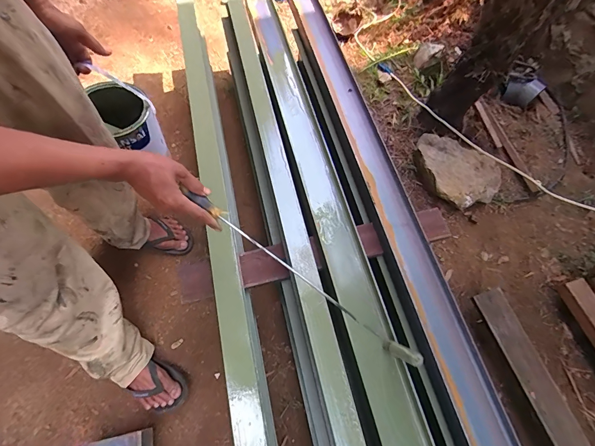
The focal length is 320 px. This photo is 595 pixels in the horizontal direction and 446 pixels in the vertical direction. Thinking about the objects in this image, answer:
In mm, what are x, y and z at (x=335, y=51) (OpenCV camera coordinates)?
(130, -582, 1084)

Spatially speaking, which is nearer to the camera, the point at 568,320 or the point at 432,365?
the point at 432,365

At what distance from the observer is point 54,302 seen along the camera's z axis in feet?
1.97

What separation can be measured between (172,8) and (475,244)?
1.76 metres

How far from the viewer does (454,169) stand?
1.14 metres

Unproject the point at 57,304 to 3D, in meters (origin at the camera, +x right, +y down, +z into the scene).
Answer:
(-0.456, 0.155, 0.607)

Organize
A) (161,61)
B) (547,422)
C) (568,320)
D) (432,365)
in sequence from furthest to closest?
1. (161,61)
2. (568,320)
3. (547,422)
4. (432,365)

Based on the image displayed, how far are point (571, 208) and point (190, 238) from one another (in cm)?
139.1

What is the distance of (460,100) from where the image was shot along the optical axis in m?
1.25

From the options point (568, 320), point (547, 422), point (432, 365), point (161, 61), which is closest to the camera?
point (432, 365)

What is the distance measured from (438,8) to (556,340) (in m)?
1.51

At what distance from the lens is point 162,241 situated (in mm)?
1017

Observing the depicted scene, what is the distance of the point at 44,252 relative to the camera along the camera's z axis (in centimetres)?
54.8

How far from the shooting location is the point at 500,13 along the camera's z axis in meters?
0.95

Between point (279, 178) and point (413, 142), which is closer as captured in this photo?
point (279, 178)

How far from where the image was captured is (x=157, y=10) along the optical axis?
1590 mm

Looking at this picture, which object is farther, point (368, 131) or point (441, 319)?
point (368, 131)

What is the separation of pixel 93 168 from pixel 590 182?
63.54 inches

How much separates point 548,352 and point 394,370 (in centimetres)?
68.9

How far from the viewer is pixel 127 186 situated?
726mm

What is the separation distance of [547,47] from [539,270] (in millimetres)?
1067

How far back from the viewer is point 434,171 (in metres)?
1.13

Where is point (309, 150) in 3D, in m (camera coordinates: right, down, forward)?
(0.035, -0.205, 0.903)
